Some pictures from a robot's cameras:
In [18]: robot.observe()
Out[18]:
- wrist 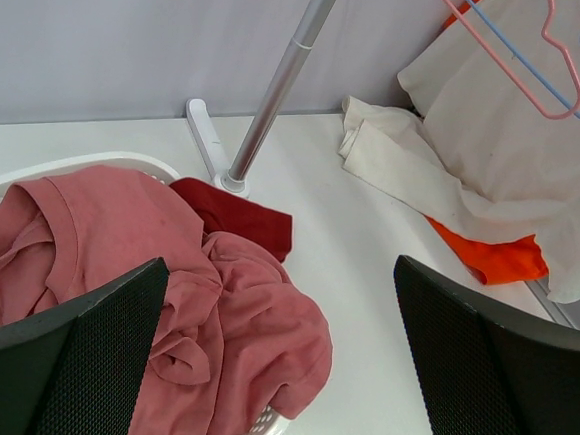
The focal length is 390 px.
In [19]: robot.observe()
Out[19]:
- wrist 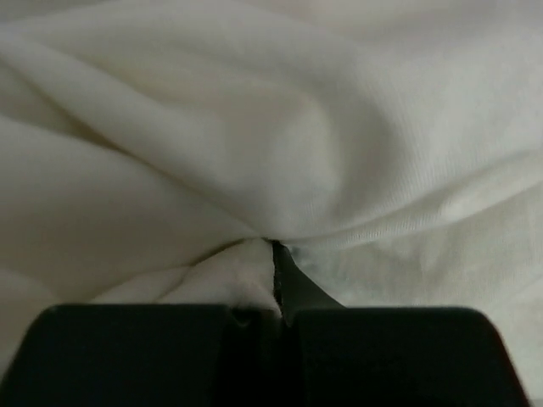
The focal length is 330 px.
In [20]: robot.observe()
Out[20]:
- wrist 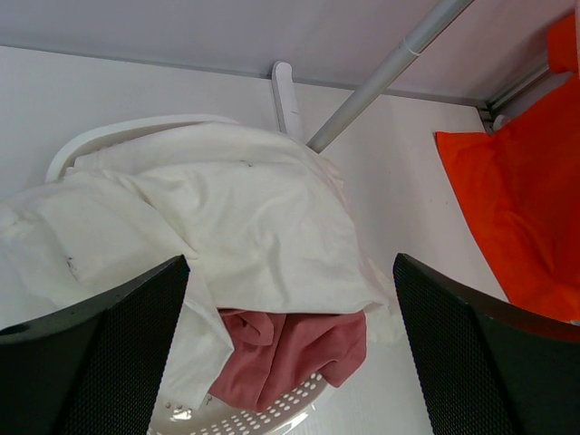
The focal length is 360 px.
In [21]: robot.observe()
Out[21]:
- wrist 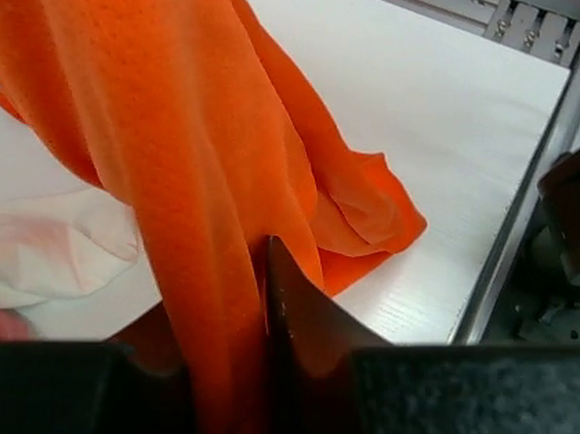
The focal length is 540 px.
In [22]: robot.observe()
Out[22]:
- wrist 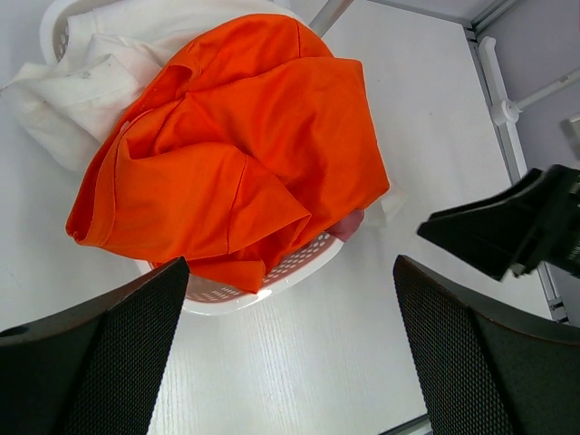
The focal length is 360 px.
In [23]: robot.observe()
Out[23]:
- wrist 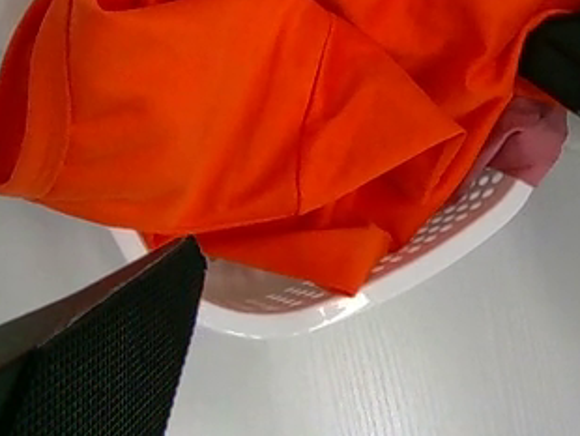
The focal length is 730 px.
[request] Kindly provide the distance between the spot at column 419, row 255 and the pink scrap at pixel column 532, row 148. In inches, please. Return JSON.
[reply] {"result_in": 3.4}
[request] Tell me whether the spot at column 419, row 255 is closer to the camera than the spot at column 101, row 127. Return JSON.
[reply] {"result": false}
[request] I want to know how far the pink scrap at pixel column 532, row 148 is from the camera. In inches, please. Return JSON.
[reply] {"result_in": 14.9}
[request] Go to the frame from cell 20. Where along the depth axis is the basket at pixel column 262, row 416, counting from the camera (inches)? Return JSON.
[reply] {"result_in": 14.0}
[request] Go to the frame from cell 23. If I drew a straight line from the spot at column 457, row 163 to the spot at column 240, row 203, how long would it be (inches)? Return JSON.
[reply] {"result_in": 4.4}
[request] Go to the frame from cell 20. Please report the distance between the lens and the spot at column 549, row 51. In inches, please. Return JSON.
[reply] {"result_in": 25.2}
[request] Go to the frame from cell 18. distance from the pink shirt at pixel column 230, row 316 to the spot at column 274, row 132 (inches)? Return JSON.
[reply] {"result_in": 15.8}
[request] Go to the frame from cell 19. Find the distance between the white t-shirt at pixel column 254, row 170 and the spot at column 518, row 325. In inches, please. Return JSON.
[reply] {"result_in": 5.7}
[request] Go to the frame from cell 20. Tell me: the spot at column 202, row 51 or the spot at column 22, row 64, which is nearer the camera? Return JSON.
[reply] {"result": "spot at column 22, row 64"}
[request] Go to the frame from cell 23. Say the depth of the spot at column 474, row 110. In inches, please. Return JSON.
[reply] {"result_in": 14.1}
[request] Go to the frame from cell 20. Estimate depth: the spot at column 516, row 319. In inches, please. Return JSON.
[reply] {"result_in": 3.1}
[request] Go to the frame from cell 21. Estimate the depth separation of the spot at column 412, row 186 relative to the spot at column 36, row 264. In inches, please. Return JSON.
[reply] {"result_in": 2.7}
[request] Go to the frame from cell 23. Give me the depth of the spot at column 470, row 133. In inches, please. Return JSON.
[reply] {"result_in": 14.2}
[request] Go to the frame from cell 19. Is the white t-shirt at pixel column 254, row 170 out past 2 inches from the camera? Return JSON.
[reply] {"result": true}
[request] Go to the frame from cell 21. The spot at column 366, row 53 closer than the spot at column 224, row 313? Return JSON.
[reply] {"result": false}
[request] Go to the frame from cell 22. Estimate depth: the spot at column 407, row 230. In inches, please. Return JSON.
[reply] {"result_in": 22.1}
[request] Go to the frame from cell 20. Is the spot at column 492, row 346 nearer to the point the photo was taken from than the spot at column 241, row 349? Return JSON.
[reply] {"result": true}
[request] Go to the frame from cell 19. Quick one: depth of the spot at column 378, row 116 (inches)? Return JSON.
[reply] {"result_in": 4.3}
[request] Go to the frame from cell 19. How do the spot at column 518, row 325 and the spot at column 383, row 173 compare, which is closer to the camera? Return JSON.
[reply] {"result": "spot at column 383, row 173"}
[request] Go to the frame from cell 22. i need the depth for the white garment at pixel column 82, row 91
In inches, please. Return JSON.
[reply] {"result_in": 9.8}
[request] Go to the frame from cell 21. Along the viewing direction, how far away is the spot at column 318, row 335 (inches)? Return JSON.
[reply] {"result_in": 3.3}
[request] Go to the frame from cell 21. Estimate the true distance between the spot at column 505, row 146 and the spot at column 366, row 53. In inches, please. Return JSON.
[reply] {"result_in": 6.3}
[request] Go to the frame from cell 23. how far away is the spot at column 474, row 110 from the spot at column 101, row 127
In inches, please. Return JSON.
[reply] {"result_in": 7.2}
